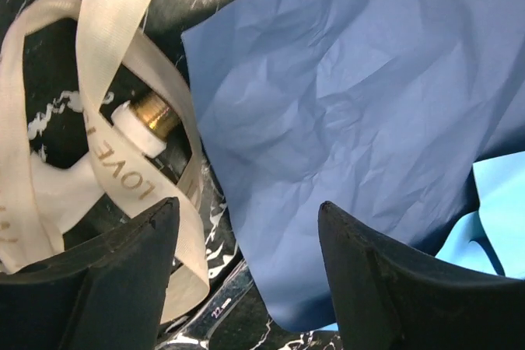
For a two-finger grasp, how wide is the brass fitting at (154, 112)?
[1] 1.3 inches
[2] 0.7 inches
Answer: 2
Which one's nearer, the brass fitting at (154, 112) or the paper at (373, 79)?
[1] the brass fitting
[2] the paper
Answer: 1
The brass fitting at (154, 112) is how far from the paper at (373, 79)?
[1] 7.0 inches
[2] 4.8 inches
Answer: 2
